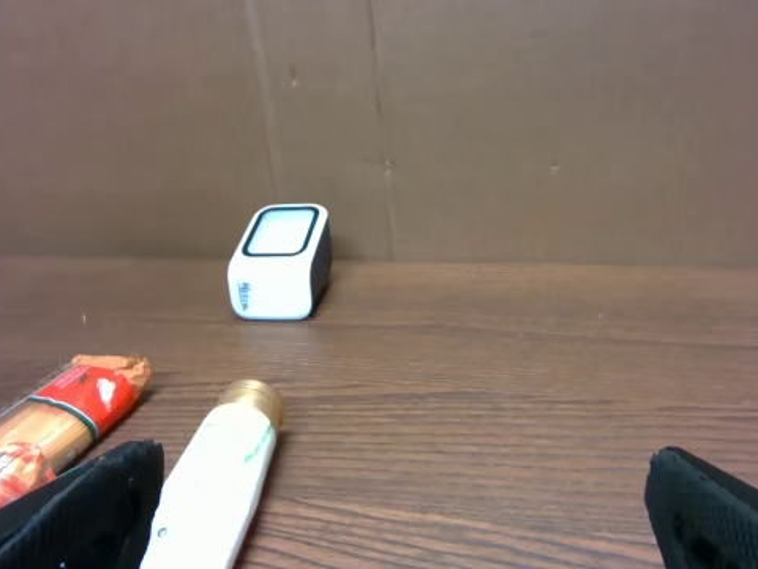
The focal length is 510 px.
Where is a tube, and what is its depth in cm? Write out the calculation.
Location: (210, 492)
Endpoints: (176, 467), (259, 493)
Size in the image = sqrt((259 - 176)^2 + (493 - 467)^2) = 87 px
Real size ≈ 5.3 cm
Distance = focal length * real size / size in the image = 510 * 5.3 / 87 = 31.1 cm
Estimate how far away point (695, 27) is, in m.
0.491
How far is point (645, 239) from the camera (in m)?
0.590
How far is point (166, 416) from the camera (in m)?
0.409
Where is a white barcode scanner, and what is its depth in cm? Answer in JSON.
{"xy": [280, 263], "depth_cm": 52.3}
